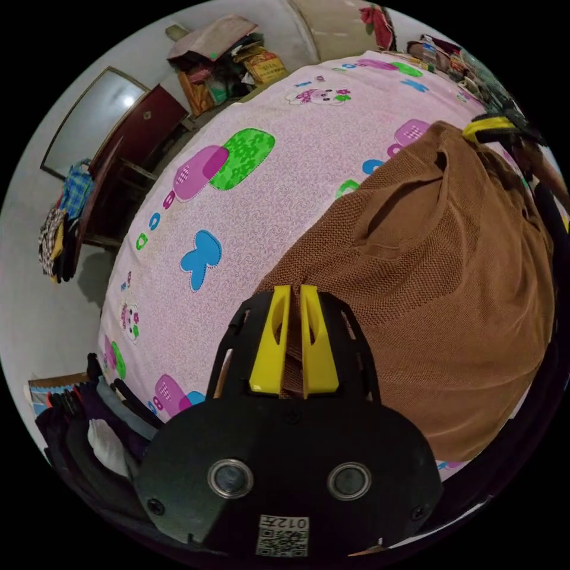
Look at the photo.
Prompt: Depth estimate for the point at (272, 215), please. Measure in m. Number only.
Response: 0.217

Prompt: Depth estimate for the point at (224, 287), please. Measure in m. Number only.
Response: 0.235

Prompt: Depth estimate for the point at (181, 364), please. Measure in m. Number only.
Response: 0.261

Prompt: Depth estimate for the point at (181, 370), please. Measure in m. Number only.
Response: 0.261

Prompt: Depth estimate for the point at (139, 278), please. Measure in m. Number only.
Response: 0.308

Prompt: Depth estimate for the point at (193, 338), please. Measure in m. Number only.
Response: 0.251

